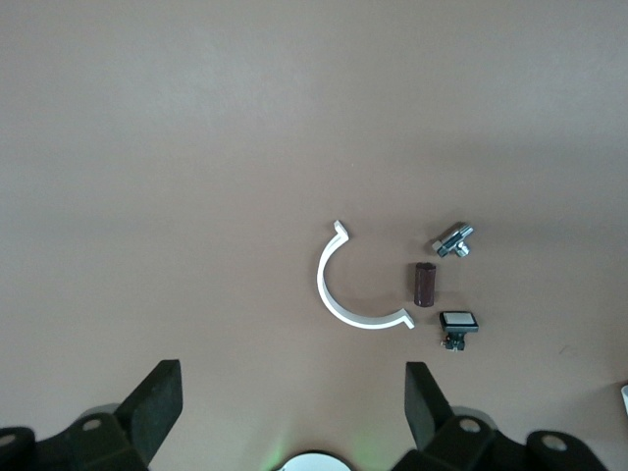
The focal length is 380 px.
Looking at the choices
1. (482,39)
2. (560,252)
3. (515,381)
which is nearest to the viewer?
(482,39)

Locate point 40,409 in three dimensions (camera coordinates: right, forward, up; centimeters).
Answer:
(-52.8, 72.1, -32.5)

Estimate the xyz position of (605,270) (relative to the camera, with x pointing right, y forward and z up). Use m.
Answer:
(0.419, 0.546, -0.044)

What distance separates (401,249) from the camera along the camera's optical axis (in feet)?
1.844

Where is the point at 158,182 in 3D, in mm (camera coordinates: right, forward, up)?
(-235, 561, 86)

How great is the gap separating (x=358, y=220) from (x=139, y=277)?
36.3cm

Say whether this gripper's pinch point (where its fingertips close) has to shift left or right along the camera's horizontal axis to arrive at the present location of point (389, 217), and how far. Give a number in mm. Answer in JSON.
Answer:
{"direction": "right", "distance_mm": 114}

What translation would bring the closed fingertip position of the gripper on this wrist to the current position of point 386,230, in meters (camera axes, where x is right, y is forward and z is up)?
(0.111, 0.391, 0.076)

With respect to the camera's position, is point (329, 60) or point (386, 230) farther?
point (386, 230)

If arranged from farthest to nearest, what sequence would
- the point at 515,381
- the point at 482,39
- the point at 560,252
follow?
the point at 515,381
the point at 560,252
the point at 482,39

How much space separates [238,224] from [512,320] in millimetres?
444

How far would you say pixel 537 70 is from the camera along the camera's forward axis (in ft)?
1.552

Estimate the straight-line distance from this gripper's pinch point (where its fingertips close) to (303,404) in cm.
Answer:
55.1

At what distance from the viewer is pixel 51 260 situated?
0.617 m

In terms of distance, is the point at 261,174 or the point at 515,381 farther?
the point at 515,381

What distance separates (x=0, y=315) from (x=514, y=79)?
89.0 centimetres

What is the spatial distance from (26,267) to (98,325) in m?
0.149

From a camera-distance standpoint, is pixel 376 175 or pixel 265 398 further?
pixel 265 398

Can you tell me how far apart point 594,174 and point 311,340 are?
47.3cm

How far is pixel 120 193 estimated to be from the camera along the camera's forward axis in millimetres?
571

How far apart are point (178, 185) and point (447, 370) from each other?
0.516 m

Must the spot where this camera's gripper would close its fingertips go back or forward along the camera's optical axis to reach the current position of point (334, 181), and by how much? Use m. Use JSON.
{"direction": "forward", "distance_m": 0.375}

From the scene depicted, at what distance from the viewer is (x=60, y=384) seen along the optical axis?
0.697m

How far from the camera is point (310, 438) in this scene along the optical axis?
0.688 m

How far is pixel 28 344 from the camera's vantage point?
2.216 ft

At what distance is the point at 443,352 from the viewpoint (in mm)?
611

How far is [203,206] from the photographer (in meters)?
0.567
